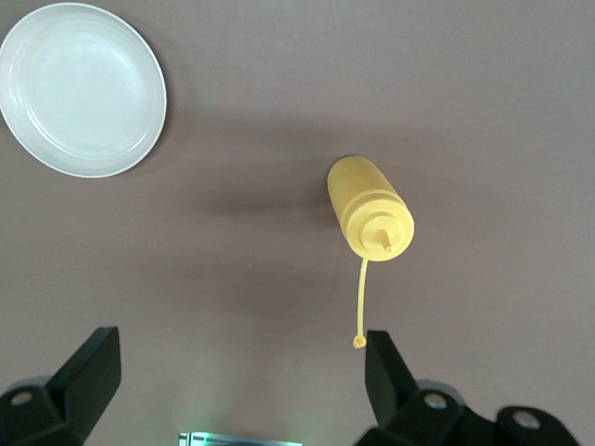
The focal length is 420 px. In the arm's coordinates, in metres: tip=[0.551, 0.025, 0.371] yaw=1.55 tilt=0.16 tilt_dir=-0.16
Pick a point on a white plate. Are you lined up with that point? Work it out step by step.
White plate: pixel (81, 83)
Going straight down, the gripper lands at: (268, 154)
Offset right in the image ~ -0.221 m
Offset up in the image ~ 0.089 m
Image right, in the arm's axes = (cos(yaw), sin(yaw)) = (cos(1.55), sin(1.55)) = (0.021, 1.000)
Image up, in the arm's axes = (-sin(yaw), cos(yaw)) = (-1.000, 0.021)
Move = offset right * image right + offset up * image up = -0.221 * (0.021, 1.000) + 0.089 * (-1.000, 0.021) = (-0.094, -0.219) m
Target = tip + move = (0.551, 0.025) + (-0.094, -0.219) = (0.457, -0.194) m
Length of the move = sqrt((-0.094)**2 + (-0.219)**2) = 0.238 m
Lined up (within 0.02 m)? 0.238 >= 0.02, so no
